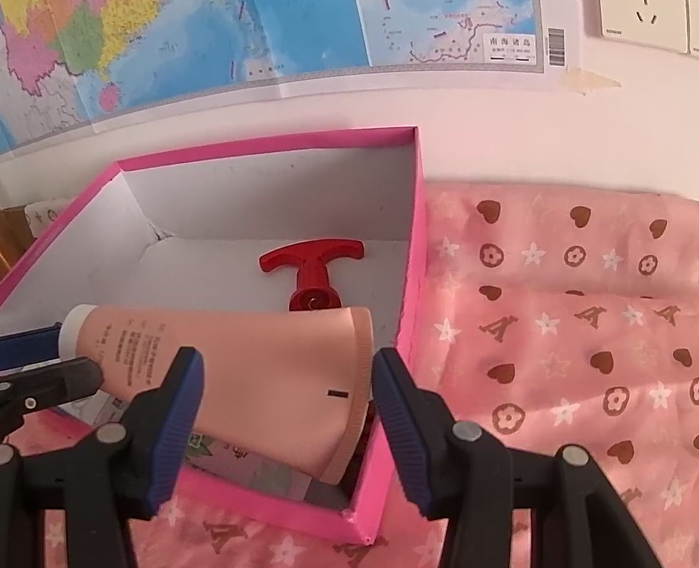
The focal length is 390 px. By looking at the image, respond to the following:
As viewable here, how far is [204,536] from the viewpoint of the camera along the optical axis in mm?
181

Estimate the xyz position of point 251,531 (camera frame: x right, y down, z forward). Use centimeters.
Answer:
(-4.9, 14.0, 18.4)

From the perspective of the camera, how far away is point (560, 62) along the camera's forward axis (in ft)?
0.713

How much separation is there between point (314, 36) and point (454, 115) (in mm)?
120

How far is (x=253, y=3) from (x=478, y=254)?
0.859 feet

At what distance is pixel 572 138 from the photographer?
25.4 cm

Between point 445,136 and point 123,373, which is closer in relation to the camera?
point 123,373

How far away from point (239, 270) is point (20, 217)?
1.425 feet

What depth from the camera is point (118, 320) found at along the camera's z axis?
0.513 ft

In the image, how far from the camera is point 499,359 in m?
0.244

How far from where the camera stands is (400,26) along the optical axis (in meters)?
0.230

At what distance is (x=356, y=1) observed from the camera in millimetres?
222

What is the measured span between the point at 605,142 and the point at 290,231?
11.07 inches

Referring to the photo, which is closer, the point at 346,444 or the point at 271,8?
the point at 346,444

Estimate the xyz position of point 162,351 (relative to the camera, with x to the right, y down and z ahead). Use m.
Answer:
(-0.074, 0.028, 0.142)

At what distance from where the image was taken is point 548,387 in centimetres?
21.8

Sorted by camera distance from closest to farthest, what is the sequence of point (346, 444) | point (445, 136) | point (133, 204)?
point (346, 444) → point (445, 136) → point (133, 204)

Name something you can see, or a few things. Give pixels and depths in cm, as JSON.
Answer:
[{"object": "bed", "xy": [587, 368], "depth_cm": 22.4}]
